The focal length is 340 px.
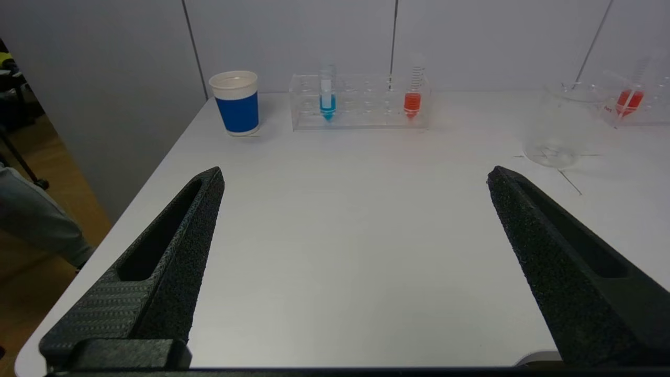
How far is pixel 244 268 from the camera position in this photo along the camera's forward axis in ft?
1.164

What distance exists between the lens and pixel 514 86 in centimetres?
72.5

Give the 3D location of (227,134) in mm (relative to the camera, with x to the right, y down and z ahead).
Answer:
(-182, -90, 591)

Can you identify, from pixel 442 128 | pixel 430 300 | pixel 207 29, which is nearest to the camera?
pixel 430 300

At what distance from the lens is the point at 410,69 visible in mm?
709

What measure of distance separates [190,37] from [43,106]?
17.88 inches

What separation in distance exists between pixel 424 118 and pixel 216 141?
1.176 feet

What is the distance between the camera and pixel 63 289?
1243mm

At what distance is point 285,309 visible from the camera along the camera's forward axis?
1.035ft

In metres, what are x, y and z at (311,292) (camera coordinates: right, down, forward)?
(-0.019, 0.104, 0.329)

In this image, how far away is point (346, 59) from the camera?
2.300 feet

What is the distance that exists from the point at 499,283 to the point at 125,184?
3.342 feet

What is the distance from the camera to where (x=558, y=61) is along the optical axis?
694mm

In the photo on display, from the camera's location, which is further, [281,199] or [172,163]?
[172,163]

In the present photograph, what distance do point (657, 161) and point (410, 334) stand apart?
47.6 cm

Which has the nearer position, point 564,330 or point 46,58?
point 564,330

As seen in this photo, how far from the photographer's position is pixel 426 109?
1.896ft

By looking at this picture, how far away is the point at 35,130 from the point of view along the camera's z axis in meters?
2.151

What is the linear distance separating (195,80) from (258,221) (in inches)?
19.92

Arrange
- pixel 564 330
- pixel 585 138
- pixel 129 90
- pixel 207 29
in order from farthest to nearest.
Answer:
pixel 129 90 → pixel 207 29 → pixel 585 138 → pixel 564 330

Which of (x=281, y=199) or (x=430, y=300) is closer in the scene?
(x=430, y=300)

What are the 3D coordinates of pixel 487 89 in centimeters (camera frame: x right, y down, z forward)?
(33.7, -20.8, 72.6)

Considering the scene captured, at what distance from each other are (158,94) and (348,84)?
0.484m
